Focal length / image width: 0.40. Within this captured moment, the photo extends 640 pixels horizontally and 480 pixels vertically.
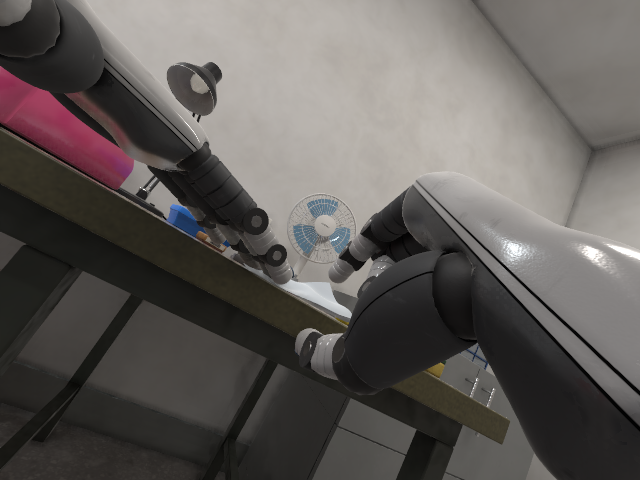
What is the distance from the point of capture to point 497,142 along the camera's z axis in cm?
173.5

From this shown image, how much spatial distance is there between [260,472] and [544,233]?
124.4cm

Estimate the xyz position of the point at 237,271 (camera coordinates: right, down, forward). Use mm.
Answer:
(-79, 30, 264)

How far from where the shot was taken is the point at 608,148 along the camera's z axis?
2.020 metres

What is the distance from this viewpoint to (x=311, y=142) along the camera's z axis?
127.8cm

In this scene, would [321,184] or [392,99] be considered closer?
[321,184]

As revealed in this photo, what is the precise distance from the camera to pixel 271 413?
113.3 cm

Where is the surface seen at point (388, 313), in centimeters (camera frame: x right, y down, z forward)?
(2.6, 2.8, 10.5)

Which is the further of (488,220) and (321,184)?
(321,184)

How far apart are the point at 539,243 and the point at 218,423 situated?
4.420 ft

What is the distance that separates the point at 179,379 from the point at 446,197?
1241 millimetres

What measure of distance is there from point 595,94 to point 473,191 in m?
2.576

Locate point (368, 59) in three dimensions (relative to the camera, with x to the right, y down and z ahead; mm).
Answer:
(248, -924, 1402)

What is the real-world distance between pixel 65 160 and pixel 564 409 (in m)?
0.515

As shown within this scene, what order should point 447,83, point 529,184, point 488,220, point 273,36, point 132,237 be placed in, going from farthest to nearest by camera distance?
point 529,184 → point 447,83 → point 273,36 → point 132,237 → point 488,220

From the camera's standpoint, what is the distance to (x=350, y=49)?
53.76 inches

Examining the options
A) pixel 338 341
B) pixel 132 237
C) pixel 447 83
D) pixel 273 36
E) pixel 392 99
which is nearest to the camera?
pixel 338 341

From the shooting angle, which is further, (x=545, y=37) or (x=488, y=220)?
(x=545, y=37)

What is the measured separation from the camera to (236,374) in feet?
3.714

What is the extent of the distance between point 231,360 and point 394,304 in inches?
46.93

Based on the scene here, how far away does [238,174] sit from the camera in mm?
1155

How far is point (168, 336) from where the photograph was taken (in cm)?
104.6

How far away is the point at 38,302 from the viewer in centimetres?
24.1
